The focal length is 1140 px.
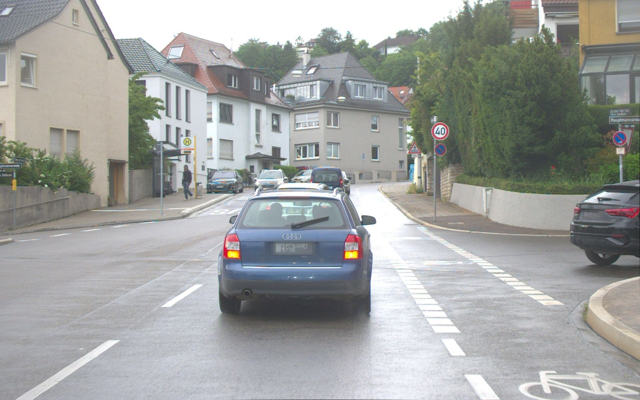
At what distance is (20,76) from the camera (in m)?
47.7

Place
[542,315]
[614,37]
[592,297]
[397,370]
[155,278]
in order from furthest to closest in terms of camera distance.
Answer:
1. [614,37]
2. [155,278]
3. [592,297]
4. [542,315]
5. [397,370]

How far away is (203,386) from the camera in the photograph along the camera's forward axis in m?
8.65

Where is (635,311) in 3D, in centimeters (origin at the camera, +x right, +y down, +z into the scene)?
(342, 124, 1229)

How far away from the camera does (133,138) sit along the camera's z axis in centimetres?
5845

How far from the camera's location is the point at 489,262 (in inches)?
847

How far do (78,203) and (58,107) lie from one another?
5406 mm

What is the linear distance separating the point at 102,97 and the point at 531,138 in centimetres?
2336

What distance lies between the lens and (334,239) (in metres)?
12.0

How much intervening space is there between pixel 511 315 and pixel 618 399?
5.20 metres

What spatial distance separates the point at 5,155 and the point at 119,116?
13.3m

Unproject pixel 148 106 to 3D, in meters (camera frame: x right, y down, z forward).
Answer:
(-9.59, -5.05, 64.81)

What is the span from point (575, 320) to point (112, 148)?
41901mm

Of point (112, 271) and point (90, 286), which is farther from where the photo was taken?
point (112, 271)

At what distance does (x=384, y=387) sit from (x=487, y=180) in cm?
3731

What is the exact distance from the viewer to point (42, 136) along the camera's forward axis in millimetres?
48376

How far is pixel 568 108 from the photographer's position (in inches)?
1409

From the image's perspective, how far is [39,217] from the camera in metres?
44.2

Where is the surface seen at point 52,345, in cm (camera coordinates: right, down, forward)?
(-252, 141, 1085)

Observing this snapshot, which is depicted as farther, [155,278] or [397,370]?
[155,278]

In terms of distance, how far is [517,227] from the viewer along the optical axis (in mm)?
35597

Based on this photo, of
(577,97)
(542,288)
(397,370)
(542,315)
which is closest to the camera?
(397,370)

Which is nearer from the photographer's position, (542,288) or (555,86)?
(542,288)
